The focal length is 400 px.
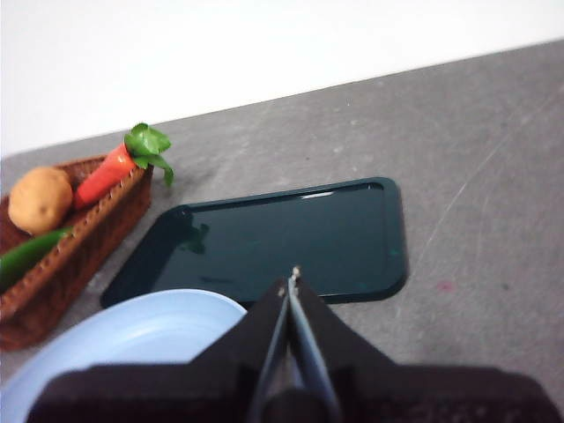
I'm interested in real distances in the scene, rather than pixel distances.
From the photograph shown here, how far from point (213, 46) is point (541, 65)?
0.520 m

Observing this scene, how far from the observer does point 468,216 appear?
332 mm

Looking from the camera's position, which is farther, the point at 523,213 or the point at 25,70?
the point at 25,70

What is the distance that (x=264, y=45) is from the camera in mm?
701

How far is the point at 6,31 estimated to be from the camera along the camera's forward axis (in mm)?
757

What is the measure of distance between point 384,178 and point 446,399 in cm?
35.8

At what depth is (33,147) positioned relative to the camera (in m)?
0.912

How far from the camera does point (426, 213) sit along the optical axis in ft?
1.145

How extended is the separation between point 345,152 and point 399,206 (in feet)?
0.493

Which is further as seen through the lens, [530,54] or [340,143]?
[530,54]

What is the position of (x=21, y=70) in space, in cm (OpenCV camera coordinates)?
(-53.9, -28.3, 80.2)

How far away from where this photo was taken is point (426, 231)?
1.083ft

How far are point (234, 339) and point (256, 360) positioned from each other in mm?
10

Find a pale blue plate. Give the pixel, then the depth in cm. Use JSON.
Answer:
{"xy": [133, 335], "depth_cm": 31.1}

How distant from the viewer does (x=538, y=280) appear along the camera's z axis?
261 mm

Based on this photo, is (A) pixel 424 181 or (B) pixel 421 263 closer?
(B) pixel 421 263

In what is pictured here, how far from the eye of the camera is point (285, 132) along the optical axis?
0.597m

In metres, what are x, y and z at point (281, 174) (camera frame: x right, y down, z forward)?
(-0.009, -0.045, 0.487)
